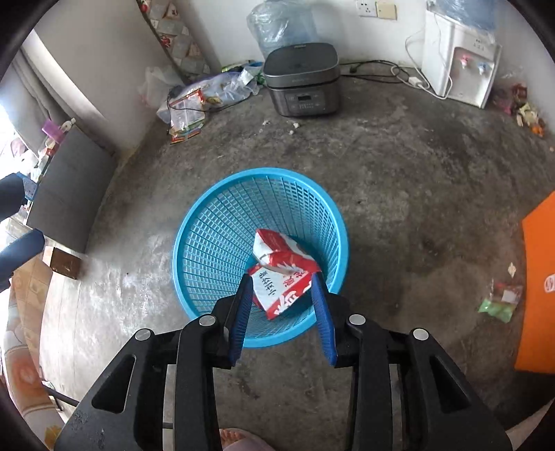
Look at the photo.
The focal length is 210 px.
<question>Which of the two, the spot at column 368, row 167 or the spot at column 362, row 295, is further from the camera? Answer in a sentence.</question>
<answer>When the spot at column 368, row 167 and the spot at column 362, row 295 are compared by camera distance, the farther is the spot at column 368, row 167.</answer>
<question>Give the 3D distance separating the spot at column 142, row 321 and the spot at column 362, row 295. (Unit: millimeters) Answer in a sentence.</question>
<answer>A string stretched from the spot at column 142, row 321 to the spot at column 362, row 295 would measure 606 millimeters.</answer>
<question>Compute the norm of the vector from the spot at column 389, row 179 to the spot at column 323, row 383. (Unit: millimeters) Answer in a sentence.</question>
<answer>Measured in 3D, the distance from the spot at column 389, row 179 to the spot at column 323, row 383 is 494 millimeters.</answer>
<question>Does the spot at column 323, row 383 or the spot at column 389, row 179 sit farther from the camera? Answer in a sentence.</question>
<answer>Between the spot at column 323, row 383 and the spot at column 389, row 179, the greater distance from the camera belongs to the spot at column 389, row 179.</answer>
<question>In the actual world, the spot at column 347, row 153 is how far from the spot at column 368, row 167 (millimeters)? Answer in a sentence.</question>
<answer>The spot at column 347, row 153 and the spot at column 368, row 167 sit about 71 millimeters from each other.</answer>
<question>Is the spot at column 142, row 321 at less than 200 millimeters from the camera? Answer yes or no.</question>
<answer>No.</answer>
